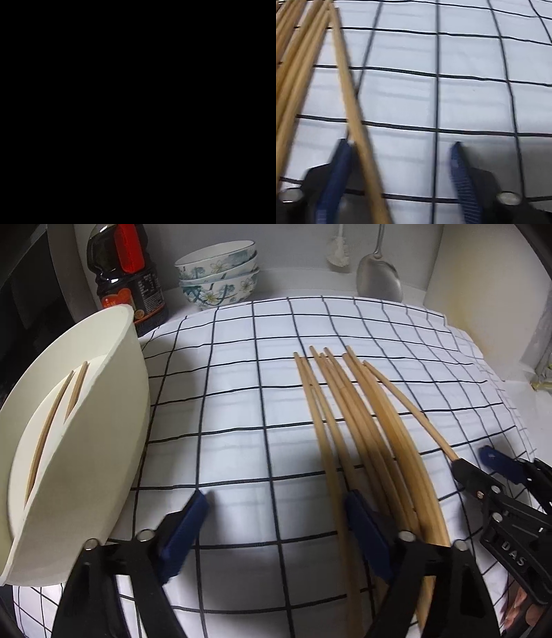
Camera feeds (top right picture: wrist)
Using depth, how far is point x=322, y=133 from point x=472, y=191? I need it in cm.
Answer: 8.6 cm
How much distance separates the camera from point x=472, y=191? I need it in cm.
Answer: 8.6 cm
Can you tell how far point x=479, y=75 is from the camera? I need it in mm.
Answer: 159 mm
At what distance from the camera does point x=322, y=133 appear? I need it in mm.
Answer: 132 mm
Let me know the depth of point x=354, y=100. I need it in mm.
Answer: 143 mm
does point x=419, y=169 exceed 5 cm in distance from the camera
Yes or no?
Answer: yes
